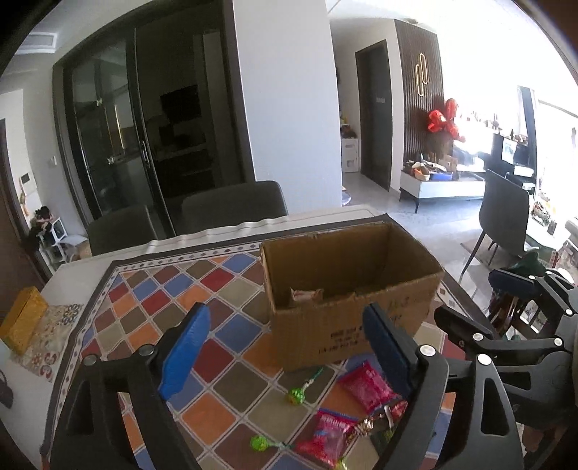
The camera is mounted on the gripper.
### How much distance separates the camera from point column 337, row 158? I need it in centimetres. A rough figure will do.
About 143 cm.

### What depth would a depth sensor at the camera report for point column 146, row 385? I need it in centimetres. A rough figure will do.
Estimated at 5 cm.

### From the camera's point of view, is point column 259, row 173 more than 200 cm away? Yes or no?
no

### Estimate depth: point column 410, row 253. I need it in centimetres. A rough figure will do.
32 cm.

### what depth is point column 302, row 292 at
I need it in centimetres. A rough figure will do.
Roughly 38 cm from the viewpoint.

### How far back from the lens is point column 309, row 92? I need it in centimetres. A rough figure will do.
114 cm.

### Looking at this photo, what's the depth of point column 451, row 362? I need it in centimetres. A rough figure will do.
That's 6 cm.

